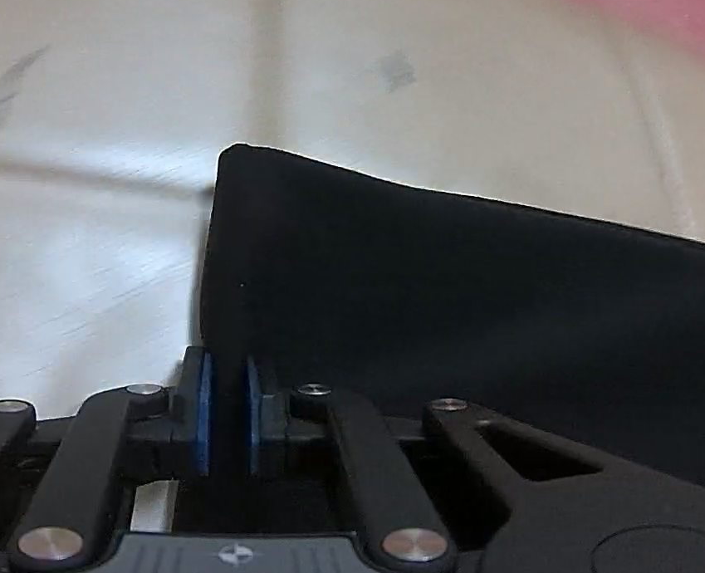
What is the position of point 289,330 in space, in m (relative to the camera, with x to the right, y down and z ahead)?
(-0.016, 0.011, 0.159)

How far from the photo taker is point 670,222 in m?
0.241

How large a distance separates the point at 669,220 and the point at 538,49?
9.4cm

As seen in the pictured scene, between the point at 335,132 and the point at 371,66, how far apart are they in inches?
1.43

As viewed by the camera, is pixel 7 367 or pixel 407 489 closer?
pixel 407 489

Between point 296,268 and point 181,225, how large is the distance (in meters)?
0.035

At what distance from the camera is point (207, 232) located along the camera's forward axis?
16.9cm

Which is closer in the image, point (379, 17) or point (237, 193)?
point (237, 193)

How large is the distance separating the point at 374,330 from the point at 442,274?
0.089ft

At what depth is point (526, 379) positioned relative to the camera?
176mm

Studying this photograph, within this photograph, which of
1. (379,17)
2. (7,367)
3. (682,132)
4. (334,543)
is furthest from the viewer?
(682,132)

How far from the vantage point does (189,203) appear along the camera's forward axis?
17.1cm

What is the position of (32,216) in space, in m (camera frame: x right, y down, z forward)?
(-0.087, -0.018, 0.153)

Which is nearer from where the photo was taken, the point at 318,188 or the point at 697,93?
the point at 318,188

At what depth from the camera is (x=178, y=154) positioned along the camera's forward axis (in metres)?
0.176

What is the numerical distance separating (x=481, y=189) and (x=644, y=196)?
86 millimetres

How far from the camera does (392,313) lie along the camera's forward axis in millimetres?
170

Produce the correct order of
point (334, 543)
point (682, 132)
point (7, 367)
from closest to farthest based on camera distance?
point (334, 543) < point (7, 367) < point (682, 132)

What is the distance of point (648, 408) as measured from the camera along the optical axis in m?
0.190

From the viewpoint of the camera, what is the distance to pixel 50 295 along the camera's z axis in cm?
14.8

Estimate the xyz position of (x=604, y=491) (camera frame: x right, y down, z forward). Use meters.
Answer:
(0.034, 0.027, 0.074)

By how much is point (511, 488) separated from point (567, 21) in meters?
0.263

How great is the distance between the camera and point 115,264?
15.8 centimetres
